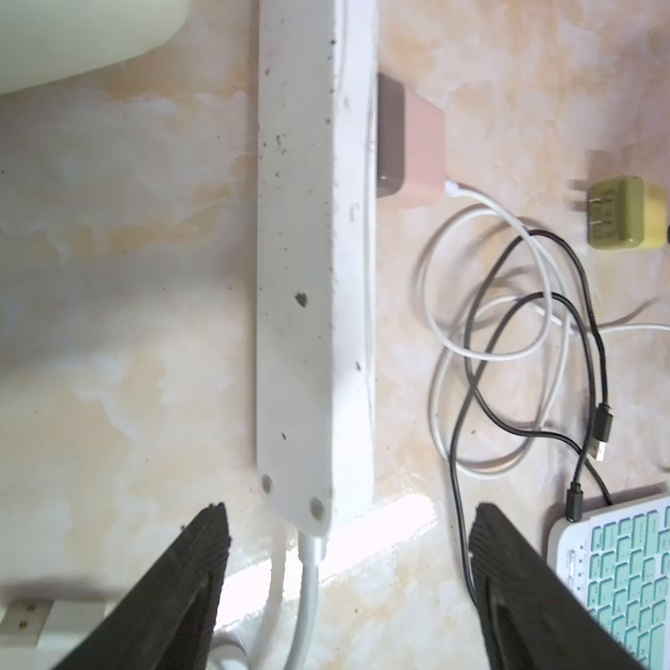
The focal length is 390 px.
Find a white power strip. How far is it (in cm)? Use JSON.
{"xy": [318, 20], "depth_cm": 13.2}
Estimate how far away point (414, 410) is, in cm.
19.7
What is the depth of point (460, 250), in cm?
20.9
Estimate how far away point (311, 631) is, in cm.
16.2
